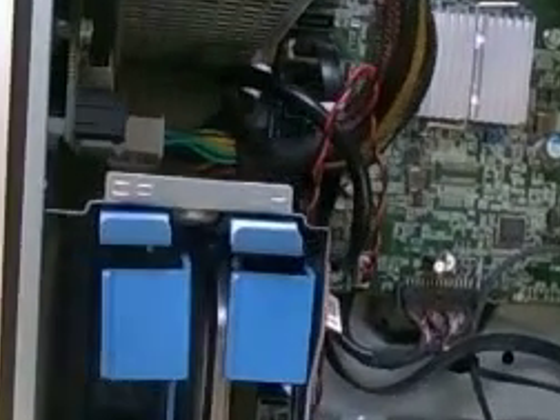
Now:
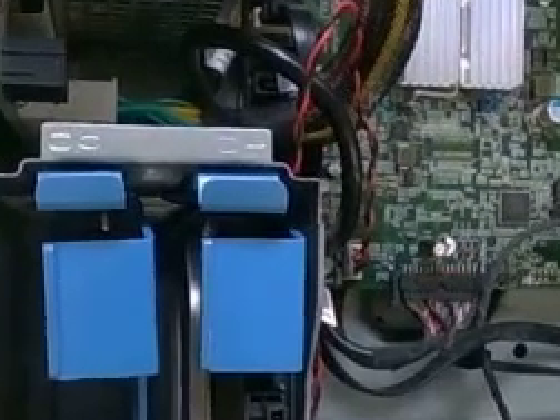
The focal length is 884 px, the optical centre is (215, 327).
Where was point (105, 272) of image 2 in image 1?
[151, 294]
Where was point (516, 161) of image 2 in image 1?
[516, 189]
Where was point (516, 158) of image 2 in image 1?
[516, 187]
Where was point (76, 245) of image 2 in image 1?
[128, 272]
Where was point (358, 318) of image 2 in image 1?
[364, 320]
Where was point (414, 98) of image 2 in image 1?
[427, 129]
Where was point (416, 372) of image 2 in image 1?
[411, 373]
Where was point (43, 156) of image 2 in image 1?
[106, 198]
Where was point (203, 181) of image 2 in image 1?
[235, 226]
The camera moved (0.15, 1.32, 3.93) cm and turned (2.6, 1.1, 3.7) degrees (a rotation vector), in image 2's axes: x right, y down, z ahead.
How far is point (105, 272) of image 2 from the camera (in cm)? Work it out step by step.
In image 1: (151, 294)
Lens distortion: small
Corrected for the turn = (151, 294) rotated by (-2.6, -1.1, -3.7) degrees = (133, 339)
Shift in y = 339 − 272 = 67 px
Pixels from centre = 339 − 327 = 12 px
Depth = (focal length × move down − pixels from centre × move ahead) ÷ shift = (884 × 1.32 − 12 × 3.93) ÷ 67 = (1166.88 − 47.16) ÷ 67 = 1119.72 ÷ 67 = 16.7 cm
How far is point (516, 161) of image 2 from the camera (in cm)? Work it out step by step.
In image 1: (516, 189)
Lens distortion: small
Corrected for the turn = (516, 189) rotated by (-2.6, -1.1, -3.7) degrees = (487, 212)
Shift in y = 212 − 161 = 51 px
Pixels from centre = 212 − 327 = -115 px
Depth = (focal length × move down − pixels from centre × move ahead) ÷ shift = (884 × 1.32 − (-115) × 3.93) ÷ 51 = (1166.88 − (-451.95)) ÷ 51 = 1618.83 ÷ 51 = 31.7 cm
